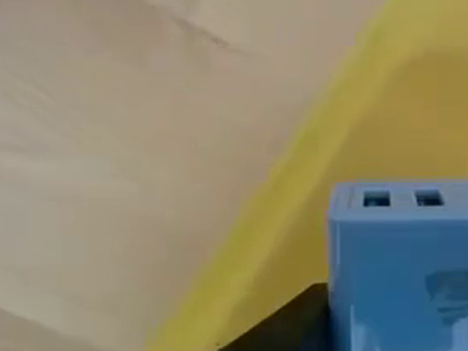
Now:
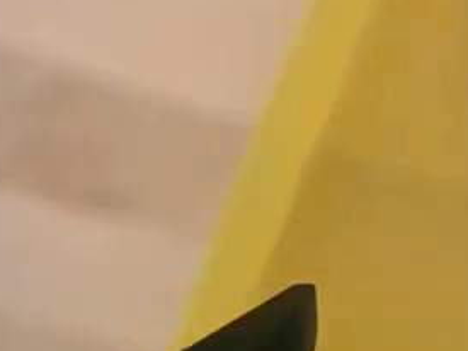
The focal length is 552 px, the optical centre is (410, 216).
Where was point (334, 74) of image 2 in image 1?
[217, 313]
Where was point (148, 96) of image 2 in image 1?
out of view
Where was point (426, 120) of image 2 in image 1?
out of view
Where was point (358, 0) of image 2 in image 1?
[260, 236]
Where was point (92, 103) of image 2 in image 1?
out of view
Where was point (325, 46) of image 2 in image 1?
[213, 281]
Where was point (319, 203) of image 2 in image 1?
out of view
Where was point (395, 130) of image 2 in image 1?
out of view
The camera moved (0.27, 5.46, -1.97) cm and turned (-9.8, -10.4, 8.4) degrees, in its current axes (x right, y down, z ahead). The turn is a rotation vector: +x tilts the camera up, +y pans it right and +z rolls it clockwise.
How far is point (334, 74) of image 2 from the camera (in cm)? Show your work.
Match in image 1: (217, 313)
Lens distortion: small
Corrected for the turn = (217, 313) rotated by (9.8, 10.4, -8.4) degrees = (334, 234)
Disparity in y = 234 - 74 = 160 px
Pixels from centre = 234 - 216 = 18 px
Depth = (focal length · move down - pixels from centre · move ahead) / disparity = (552 · 5.46 - 18 · (-1.97)) / 160 = (3013.92 - (-35.46)) / 160 = 3049.38 / 160 = 19.1 cm
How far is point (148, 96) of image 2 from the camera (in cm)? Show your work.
Match in image 1: out of view, so can't triangulate
Depth by eye ≈ 19.0 cm
